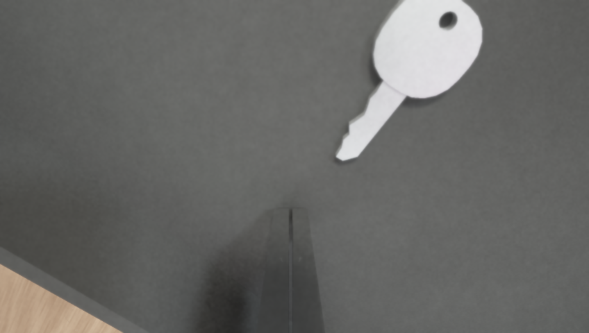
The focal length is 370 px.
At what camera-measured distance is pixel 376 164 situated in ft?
0.33

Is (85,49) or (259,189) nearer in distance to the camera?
(85,49)

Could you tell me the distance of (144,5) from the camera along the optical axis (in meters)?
0.08

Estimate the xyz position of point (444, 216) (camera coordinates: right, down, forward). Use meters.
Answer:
(0.045, 0.015, 0.111)

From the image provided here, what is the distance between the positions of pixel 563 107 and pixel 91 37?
0.12 m

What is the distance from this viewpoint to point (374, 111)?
0.09m

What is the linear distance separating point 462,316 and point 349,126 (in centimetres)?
9.0

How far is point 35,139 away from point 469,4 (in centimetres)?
11.1

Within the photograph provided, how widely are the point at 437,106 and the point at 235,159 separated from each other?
54mm

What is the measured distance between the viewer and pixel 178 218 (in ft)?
0.37

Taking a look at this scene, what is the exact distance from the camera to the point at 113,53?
0.09 meters

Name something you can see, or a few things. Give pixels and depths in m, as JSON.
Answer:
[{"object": "key", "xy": [414, 62], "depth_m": 0.084}]

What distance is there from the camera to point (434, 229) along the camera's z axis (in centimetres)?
11.3

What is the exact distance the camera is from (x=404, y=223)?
0.11 m

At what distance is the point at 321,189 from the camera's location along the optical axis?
0.11 meters

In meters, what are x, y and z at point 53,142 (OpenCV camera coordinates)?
(-0.065, -0.006, 0.099)
